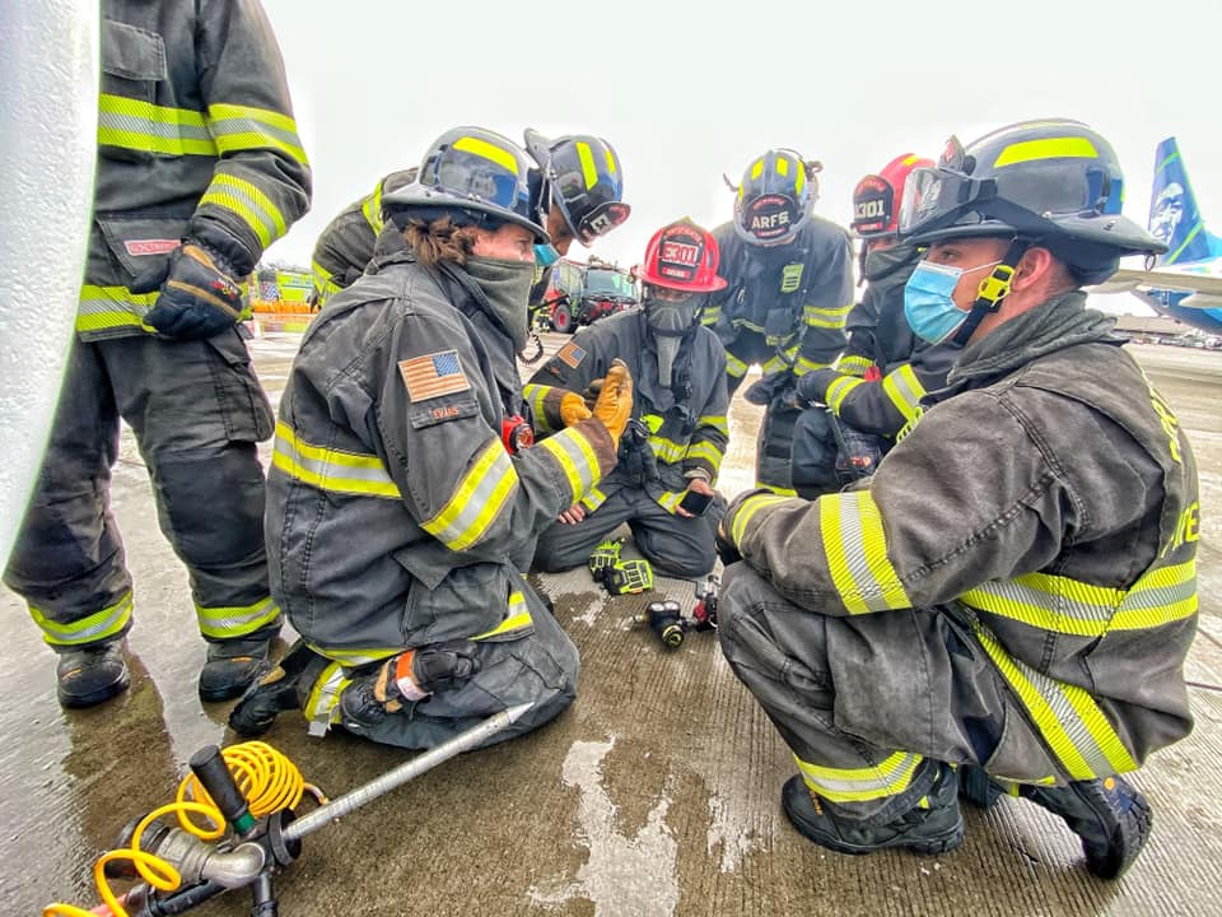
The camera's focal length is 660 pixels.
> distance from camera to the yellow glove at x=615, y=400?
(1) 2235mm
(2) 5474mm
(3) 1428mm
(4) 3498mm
3
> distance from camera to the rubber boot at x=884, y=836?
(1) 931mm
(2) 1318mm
1
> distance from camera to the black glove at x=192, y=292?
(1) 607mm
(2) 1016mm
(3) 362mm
2
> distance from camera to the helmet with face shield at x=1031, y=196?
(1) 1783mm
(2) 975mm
2
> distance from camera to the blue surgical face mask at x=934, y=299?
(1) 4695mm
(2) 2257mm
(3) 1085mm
3
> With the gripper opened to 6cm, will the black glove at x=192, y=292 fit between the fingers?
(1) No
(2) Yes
1
